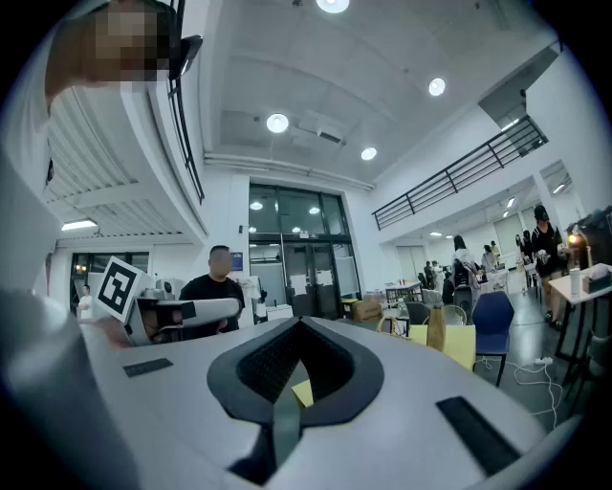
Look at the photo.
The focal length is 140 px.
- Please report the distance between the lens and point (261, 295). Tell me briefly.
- It's roughly 2.95 m from the lens.
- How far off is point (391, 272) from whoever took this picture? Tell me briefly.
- 4.91 m or so.
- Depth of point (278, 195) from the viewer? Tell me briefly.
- Somewhere near 4.33 m.
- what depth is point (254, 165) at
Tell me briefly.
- About 3.58 m from the camera.
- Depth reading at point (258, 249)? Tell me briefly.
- Close to 3.67 m.
